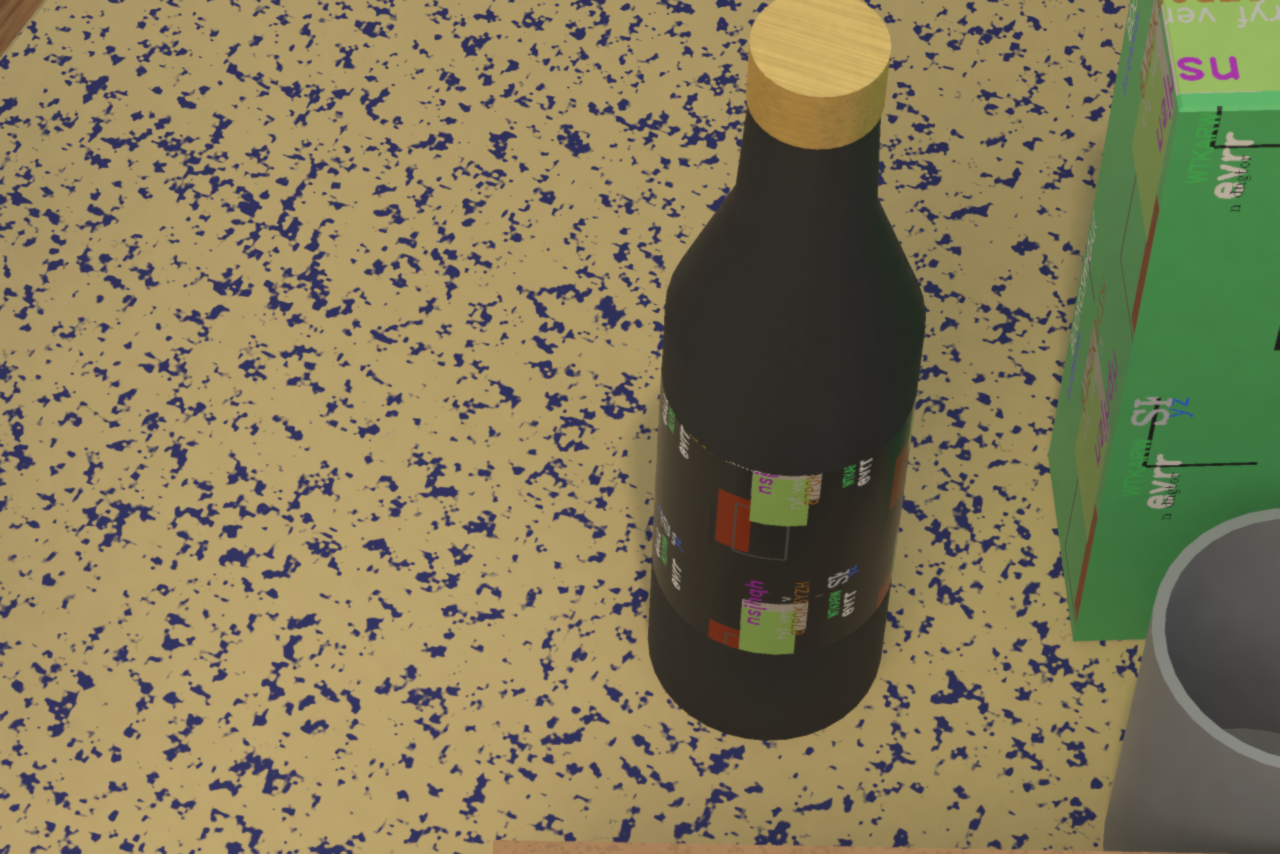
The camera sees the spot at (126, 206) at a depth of 1.16 m.
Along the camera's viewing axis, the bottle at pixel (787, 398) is 0.95 m out.
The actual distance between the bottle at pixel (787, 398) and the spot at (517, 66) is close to 0.27 m.
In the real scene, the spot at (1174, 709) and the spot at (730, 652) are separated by 0.12 m, point to point.
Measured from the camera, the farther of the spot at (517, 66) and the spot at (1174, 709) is the spot at (517, 66).
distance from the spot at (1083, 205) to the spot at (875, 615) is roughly 0.18 m
